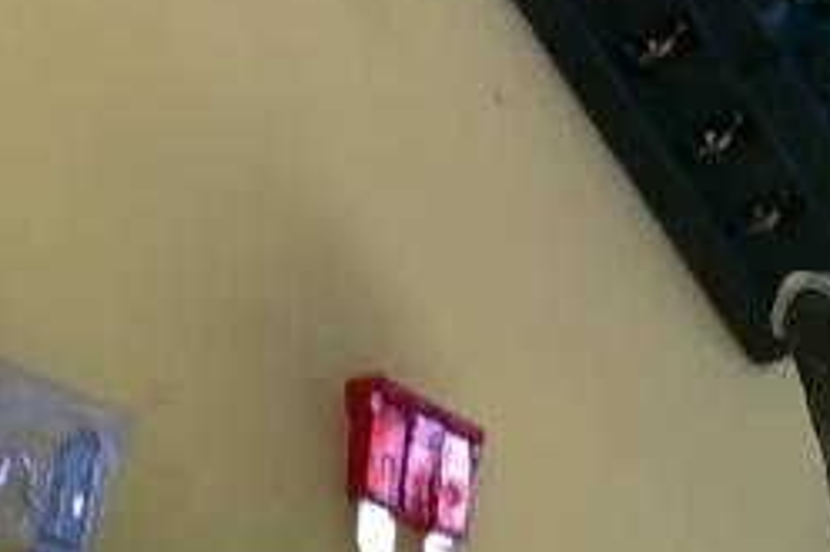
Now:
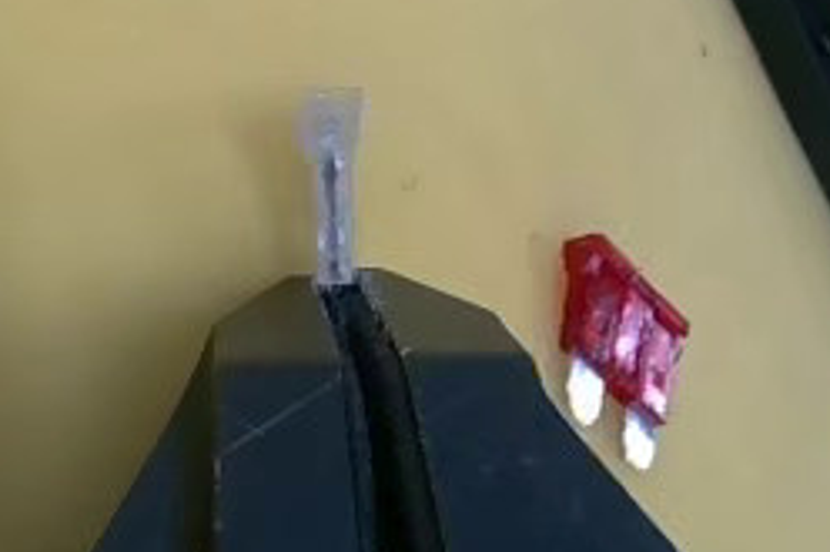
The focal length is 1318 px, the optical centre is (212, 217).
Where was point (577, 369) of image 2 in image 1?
[365, 516]
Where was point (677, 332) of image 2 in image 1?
[473, 440]
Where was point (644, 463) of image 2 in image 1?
out of view
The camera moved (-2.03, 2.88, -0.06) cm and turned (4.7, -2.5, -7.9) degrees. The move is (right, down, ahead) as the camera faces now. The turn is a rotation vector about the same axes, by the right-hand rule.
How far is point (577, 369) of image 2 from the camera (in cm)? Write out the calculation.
Match in image 1: (365, 516)
Lens distortion: small
Without the rotation = (365, 516) rotated by (-4.7, 2.5, 7.9) degrees = (376, 657)
Shift in y = 657 − 369 = 288 px
Pixels from centre = 657 − 217 = 440 px
Depth = (focal length × move down − pixels from centre × move ahead) / shift = (1318 × 2.88 − 440 × (-0.06)) / 288 = (3795.84 − (-26.4)) / 288 = 3822.24 / 288 = 13.3 cm
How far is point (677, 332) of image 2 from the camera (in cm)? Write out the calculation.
Match in image 1: (473, 440)
Lens distortion: small
Without the rotation = (473, 440) rotated by (-4.7, 2.5, 7.9) degrees = (497, 594)
Shift in y = 594 − 332 = 262 px
Pixels from centre = 594 − 217 = 377 px
Depth = (focal length × move down − pixels from centre × move ahead) / shift = (1318 × 2.88 − 377 × (-0.06)) / 262 = (3795.84 − (-22.62)) / 262 = 3818.46 / 262 = 14.6 cm
